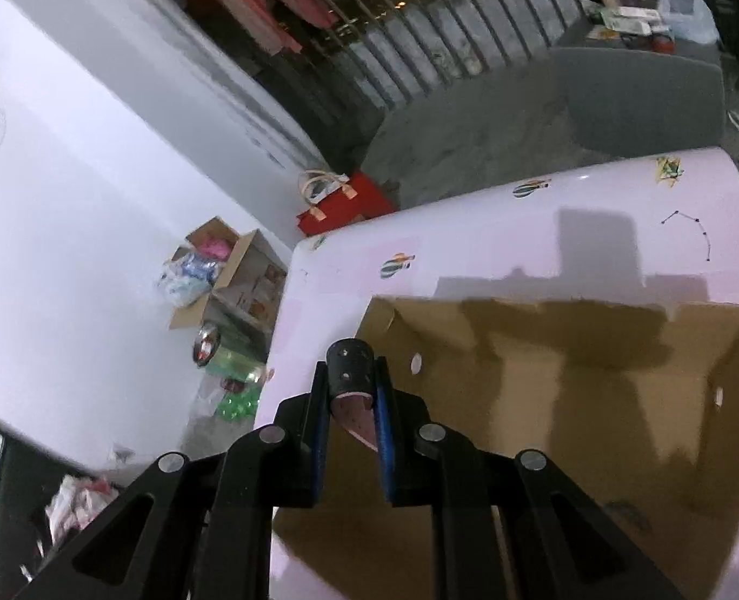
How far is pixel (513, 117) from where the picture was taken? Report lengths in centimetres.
124.8 centimetres, roughly.
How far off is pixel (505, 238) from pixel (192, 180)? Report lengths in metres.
I get 1.125 metres.
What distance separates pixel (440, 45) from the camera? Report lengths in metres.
About 1.541 metres.
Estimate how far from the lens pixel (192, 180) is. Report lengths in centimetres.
Approximately 105.2 centimetres.
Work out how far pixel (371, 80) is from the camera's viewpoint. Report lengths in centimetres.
Pixel (371, 80) sits about 188.8 centimetres away.
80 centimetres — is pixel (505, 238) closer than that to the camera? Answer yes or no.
Yes
